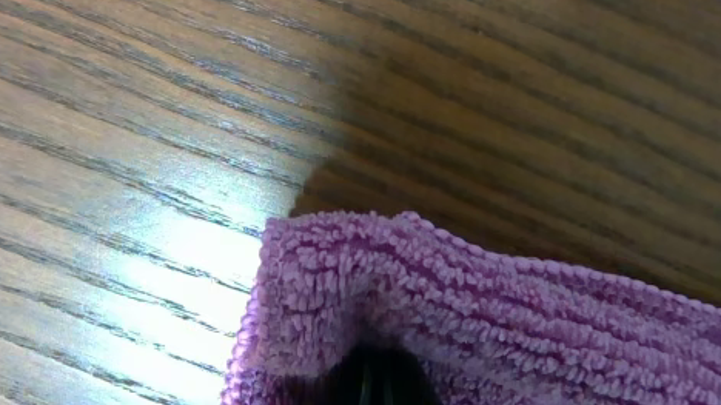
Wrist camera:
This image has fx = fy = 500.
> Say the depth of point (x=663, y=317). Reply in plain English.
Close to 8.7 cm.
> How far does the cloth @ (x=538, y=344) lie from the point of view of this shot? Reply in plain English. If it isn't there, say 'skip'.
Its depth is about 8.5 cm.
